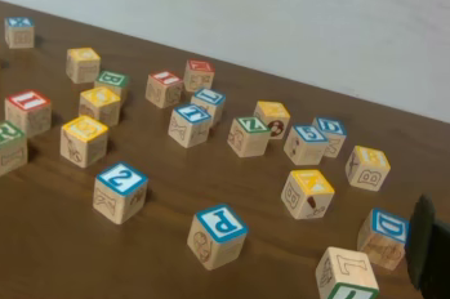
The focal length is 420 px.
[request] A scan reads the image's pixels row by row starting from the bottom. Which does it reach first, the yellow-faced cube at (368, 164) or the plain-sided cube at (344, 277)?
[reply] The plain-sided cube.
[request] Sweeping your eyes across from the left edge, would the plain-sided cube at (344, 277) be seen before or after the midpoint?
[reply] After.
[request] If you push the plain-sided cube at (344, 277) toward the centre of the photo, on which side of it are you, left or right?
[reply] Right.
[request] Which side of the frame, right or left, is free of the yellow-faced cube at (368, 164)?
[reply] Left.
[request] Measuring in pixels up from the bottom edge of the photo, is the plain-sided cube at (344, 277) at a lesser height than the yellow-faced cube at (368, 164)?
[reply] Yes.
